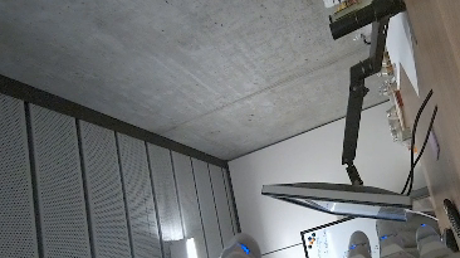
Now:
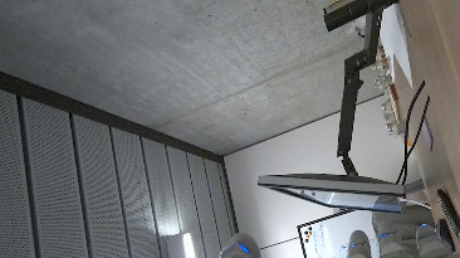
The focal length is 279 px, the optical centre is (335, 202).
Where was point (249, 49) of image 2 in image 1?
[254, 56]
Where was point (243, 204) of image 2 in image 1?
[246, 209]
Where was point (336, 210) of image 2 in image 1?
[339, 217]
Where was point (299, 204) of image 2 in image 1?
[303, 211]
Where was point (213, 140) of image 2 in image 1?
[217, 145]
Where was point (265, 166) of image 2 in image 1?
[269, 172]
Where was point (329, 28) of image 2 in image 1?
[336, 35]
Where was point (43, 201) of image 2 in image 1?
[48, 206]
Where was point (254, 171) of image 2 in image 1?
[258, 177]
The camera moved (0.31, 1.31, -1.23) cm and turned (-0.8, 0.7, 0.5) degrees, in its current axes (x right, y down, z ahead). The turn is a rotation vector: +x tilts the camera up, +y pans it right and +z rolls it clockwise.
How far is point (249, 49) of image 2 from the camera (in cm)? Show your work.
In image 1: (254, 56)
Lens distortion: small, but non-square pixels can throw off triangulation
Depth: about 144.1 cm
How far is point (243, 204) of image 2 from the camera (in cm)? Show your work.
In image 1: (246, 209)
Lens distortion: small
With the camera's turn undone = (246, 209) rotated by (0.8, -0.7, -0.5) degrees = (242, 206)
Shift in y = 206 - 204 = 2 px, too small to triangulate
Depth: about 249.2 cm
